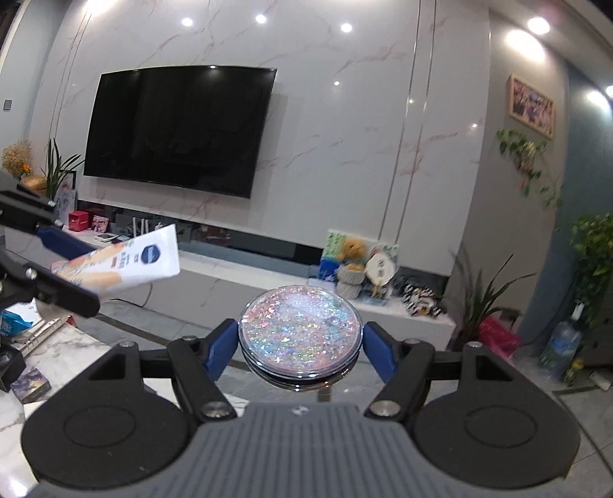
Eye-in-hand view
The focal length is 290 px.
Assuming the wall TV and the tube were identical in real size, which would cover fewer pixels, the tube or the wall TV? The wall TV
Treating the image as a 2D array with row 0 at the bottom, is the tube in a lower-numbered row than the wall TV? Yes
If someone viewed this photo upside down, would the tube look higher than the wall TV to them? Yes
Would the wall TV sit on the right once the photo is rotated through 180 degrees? Yes
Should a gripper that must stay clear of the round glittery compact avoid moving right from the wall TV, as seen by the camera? Yes
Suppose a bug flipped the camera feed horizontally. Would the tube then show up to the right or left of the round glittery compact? Right
